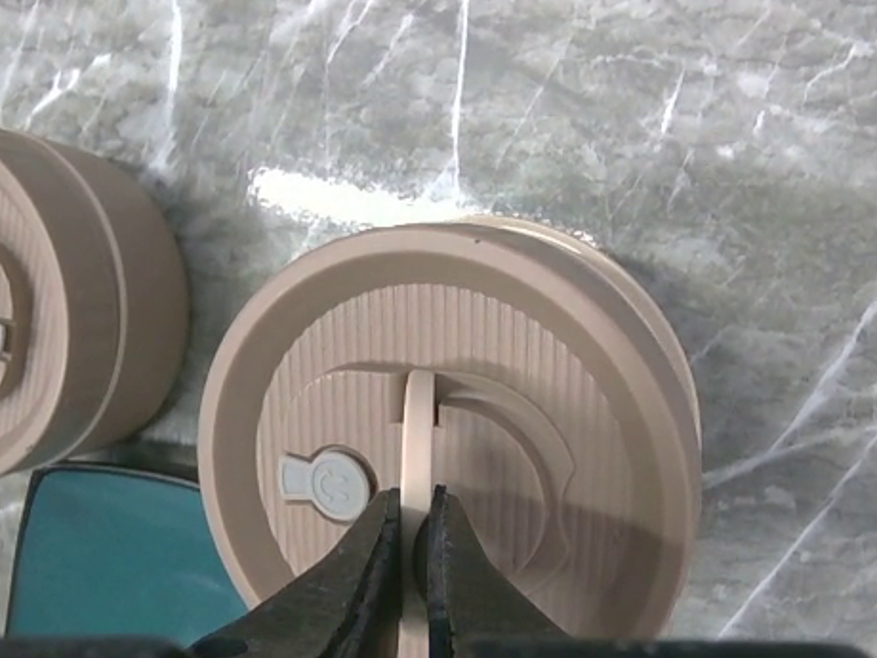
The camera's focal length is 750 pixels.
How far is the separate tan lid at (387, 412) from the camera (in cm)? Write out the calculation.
True span ≈ 10.8 cm
Opposite edges: (207, 395), (698, 442)
Span in the image = √((698 − 207)² + (442 − 395)²) = 493 px
Distance from the camera = focal length × true span ÷ span in the image = 750 × 10.8 ÷ 493 = 16.4 cm
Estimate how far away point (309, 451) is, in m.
0.17
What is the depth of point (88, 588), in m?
0.29
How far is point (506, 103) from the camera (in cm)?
22.9
